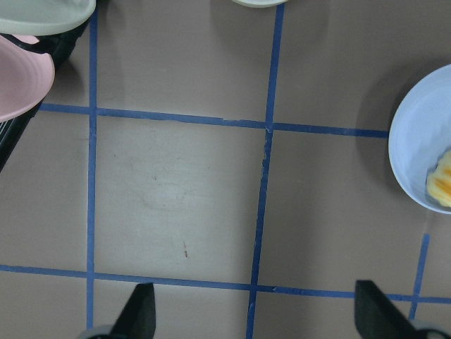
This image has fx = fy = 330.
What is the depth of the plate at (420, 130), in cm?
42.7
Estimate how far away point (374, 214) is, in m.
0.466
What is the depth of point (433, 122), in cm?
44.3
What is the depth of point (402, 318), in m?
0.113
